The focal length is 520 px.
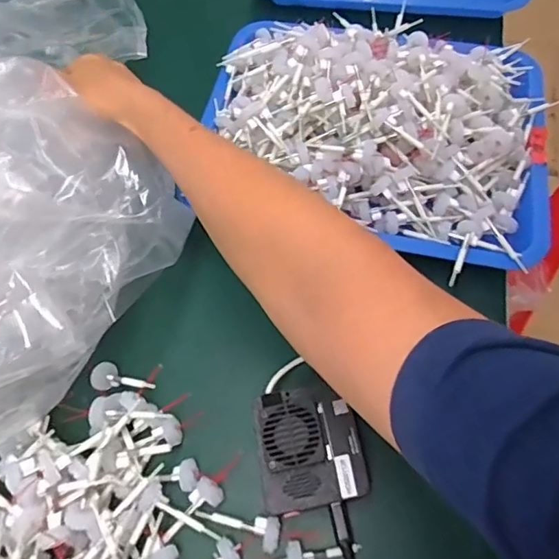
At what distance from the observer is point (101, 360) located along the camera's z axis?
1.411ft

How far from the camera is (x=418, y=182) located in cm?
44.7

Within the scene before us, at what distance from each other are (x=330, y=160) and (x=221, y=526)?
28.8cm

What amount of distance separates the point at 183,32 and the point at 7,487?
0.622 m

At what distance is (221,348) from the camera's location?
0.467m

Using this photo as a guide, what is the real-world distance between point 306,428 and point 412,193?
209 mm

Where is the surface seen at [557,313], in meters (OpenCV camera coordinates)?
(0.692, 0.079, 1.297)

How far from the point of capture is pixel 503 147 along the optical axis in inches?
16.60

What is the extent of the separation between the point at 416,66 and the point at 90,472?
1.365ft

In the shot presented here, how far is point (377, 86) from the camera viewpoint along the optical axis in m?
0.433

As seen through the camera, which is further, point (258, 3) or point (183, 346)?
point (258, 3)

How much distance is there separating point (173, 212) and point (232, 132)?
0.385 feet

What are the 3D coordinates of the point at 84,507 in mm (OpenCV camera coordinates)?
(-128, 146, 372)

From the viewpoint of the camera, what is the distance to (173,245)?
39.4cm

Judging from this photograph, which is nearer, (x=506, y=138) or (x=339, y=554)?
(x=339, y=554)

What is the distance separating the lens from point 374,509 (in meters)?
0.387

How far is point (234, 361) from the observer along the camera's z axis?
0.469 metres

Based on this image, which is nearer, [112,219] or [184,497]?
[112,219]

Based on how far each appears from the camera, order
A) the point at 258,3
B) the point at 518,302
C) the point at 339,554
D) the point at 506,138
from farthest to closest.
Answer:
the point at 518,302, the point at 258,3, the point at 506,138, the point at 339,554

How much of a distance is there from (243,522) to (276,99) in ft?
1.095

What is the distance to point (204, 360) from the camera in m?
0.465

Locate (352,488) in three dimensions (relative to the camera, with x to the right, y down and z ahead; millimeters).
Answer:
(49, 136, 369)

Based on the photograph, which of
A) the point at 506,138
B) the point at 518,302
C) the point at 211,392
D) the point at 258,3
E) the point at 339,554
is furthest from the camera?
the point at 518,302
